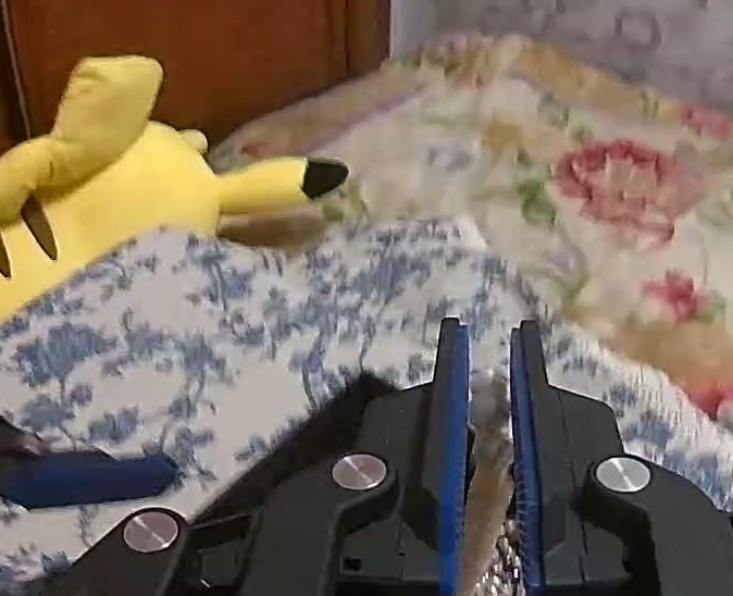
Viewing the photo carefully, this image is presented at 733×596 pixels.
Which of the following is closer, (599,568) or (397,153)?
(599,568)

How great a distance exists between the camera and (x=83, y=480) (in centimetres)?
18.9

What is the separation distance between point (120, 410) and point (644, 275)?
710mm

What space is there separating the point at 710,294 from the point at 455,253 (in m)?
0.365

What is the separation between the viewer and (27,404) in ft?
1.199

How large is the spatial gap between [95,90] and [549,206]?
67.3 centimetres

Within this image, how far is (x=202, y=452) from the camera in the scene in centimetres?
34.2

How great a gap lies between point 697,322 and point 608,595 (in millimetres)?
800

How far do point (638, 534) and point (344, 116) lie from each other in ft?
3.651

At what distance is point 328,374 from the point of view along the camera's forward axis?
382 millimetres

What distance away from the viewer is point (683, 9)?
5.502 ft

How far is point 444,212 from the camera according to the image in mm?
967

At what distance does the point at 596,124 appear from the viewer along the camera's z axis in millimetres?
1191

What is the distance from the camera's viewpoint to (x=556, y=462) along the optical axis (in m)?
0.086

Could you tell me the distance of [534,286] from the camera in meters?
0.829

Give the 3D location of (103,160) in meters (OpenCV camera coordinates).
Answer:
(-0.288, -0.136, 0.677)

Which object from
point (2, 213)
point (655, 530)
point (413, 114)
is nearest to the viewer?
point (655, 530)

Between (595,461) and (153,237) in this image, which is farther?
(153,237)

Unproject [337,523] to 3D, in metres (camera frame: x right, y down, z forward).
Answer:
(-0.004, 0.027, 0.078)

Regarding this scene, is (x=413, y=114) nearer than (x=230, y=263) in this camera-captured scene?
No

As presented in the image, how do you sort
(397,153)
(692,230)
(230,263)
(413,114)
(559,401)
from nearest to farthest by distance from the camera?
(559,401) < (230,263) < (692,230) < (397,153) < (413,114)

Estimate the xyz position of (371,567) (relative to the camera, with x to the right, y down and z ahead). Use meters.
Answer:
(0.000, 0.032, 0.074)

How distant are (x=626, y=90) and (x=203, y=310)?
1.143m
